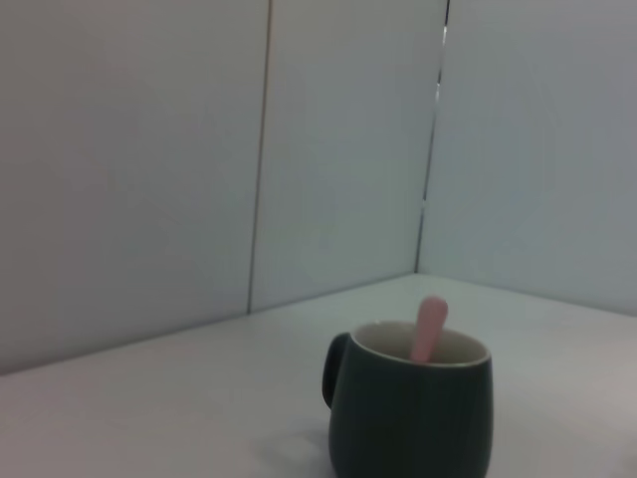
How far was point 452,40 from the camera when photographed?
0.945 metres

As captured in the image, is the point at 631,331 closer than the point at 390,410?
No

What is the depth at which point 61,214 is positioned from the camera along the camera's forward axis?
0.497 metres

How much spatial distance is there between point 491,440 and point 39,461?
261mm

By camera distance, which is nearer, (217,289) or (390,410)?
(390,410)

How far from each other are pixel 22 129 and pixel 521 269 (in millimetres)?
707

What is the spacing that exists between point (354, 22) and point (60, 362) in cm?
52.3

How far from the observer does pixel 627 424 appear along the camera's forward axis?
467 mm

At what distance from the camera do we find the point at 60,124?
47.9 cm

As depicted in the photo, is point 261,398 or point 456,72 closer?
point 261,398

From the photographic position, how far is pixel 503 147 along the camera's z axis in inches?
35.89

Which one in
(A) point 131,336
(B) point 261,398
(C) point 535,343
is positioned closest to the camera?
(B) point 261,398

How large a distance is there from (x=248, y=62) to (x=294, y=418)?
1.203 ft

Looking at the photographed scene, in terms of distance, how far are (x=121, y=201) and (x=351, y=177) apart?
0.352 m

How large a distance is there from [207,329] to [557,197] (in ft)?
1.781

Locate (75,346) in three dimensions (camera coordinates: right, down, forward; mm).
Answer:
(-204, 90, 526)

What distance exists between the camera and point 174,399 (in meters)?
0.454

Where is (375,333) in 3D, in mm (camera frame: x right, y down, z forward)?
(40, 57, 376)

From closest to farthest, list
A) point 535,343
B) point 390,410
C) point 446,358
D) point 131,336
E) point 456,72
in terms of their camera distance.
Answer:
point 390,410
point 446,358
point 131,336
point 535,343
point 456,72

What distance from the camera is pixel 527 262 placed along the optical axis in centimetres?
90.5

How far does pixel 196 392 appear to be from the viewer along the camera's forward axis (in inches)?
18.46

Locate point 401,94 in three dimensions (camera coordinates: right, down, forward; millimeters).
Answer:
(129, -212, 873)

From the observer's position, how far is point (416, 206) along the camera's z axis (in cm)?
96.4
